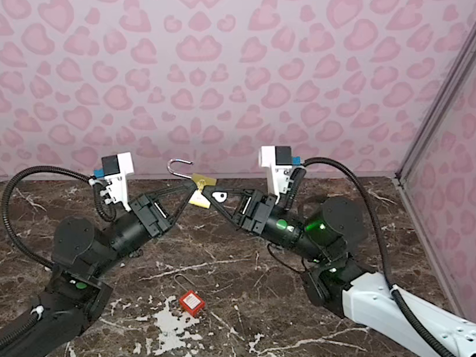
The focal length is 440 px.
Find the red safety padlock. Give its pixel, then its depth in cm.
(191, 302), 96.0 cm
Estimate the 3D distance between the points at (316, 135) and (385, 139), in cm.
19.0
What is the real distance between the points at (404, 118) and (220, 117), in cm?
47.5
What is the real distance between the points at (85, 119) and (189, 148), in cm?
28.5
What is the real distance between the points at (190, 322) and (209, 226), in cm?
27.5
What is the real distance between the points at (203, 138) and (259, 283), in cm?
41.6
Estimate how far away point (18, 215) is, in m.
1.148
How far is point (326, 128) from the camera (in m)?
1.156
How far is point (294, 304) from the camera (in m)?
0.978
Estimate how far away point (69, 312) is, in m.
0.578
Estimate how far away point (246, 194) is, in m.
0.649
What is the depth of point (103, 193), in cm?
66.0
